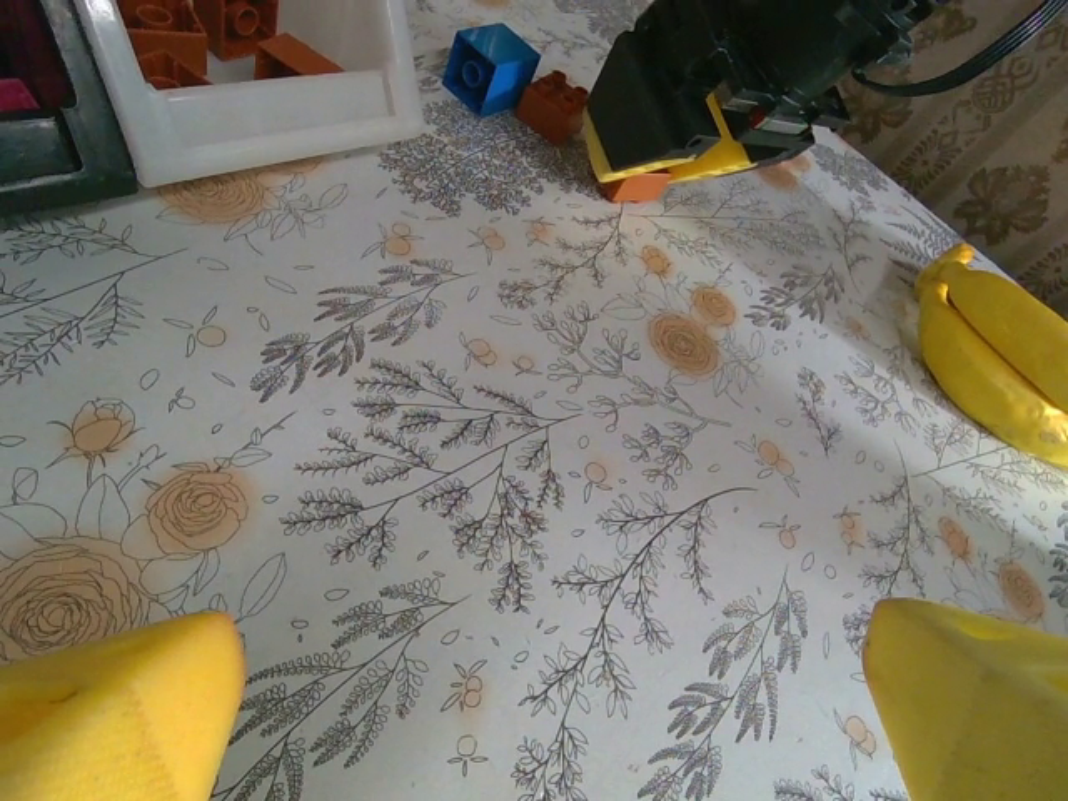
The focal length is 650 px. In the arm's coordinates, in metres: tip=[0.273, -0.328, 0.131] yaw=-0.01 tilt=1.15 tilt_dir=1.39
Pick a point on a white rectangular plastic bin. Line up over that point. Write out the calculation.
White rectangular plastic bin: pixel (194, 132)
Going straight down, the gripper lands at: (402, 766)
Error right in the picture: about -0.105 m
Error up in the picture: about 0.180 m
Picture right, in the arm's axes = (cos(yaw), sin(yaw)) = (cos(-0.01), sin(-0.01)) = (1.000, -0.010)
Picture up, in the arm's axes = (-sin(yaw), cos(yaw)) = (0.010, 1.000)
Move = error right * picture right + error up * picture up = -0.105 * (1.000, -0.010) + 0.180 * (0.010, 1.000) = (-0.103, 0.181) m
Goal = tip + move = (0.273, -0.328) + (-0.103, 0.181) = (0.170, -0.147) m
Length of the move = sqrt((-0.103)^2 + 0.181^2) = 0.208 m
Lined up before moving (within 0.02 m)? 0.208 >= 0.02, so no
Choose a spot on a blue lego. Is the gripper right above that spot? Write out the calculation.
Blue lego: pixel (491, 67)
Going straight down, the gripper lands at: (402, 766)
Error right in the picture: about -0.002 m
Error up in the picture: about 0.324 m
Picture right, in the arm's axes = (cos(yaw), sin(yaw)) = (cos(-0.01), sin(-0.01)) = (1.000, -0.010)
Picture up, in the arm's axes = (-sin(yaw), cos(yaw)) = (0.010, 1.000)
Move = error right * picture right + error up * picture up = -0.002 * (1.000, -0.010) + 0.324 * (0.010, 1.000) = (0.001, 0.324) m
Goal = tip + move = (0.273, -0.328) + (0.001, 0.324) = (0.274, -0.004) m
Length of the move = sqrt(0.001^2 + 0.324^2) = 0.324 m
Lined up (within 0.02 m)? 0.324 >= 0.02, so no
